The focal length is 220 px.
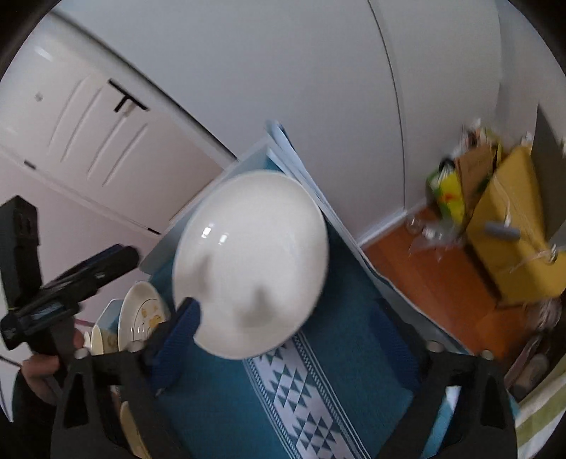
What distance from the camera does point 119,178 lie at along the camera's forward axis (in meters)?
0.951

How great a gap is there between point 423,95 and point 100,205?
1.628 metres

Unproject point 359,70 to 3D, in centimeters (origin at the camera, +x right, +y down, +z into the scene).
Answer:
(13.6, -30.3, 27.9)

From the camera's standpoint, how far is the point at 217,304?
0.695 ft

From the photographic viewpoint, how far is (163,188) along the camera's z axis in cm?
115.9

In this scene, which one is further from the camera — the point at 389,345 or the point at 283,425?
the point at 283,425

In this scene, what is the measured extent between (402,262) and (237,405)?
81.4 cm

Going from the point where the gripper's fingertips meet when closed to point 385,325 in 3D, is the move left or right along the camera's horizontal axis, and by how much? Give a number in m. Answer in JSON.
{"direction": "right", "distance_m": 0.046}

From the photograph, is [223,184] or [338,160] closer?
[223,184]

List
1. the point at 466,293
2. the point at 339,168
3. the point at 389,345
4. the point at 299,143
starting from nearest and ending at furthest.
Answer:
the point at 389,345, the point at 299,143, the point at 339,168, the point at 466,293

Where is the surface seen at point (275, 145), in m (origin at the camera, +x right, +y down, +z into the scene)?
(-0.006, -0.089, 0.188)

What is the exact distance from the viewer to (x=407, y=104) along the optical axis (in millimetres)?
361

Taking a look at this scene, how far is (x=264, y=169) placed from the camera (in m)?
0.244

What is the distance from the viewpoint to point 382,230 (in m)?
0.816

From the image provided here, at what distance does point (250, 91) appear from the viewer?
0.885 feet

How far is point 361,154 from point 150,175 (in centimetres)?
113.0

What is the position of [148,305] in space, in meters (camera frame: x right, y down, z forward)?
(-0.211, 0.102, 0.284)

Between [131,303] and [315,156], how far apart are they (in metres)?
0.455

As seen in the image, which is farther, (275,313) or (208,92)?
(208,92)

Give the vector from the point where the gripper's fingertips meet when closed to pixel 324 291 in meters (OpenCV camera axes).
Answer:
(0.033, 0.004, 0.045)

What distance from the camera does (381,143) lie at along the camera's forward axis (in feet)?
1.483

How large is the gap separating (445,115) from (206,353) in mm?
757

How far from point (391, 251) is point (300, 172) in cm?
79.8

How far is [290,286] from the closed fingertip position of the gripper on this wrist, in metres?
0.051

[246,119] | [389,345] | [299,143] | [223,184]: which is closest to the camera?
[389,345]

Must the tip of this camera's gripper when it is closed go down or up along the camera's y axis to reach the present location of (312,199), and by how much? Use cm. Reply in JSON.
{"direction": "up", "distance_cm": 6.9}

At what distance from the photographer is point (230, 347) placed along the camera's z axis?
6.63 inches
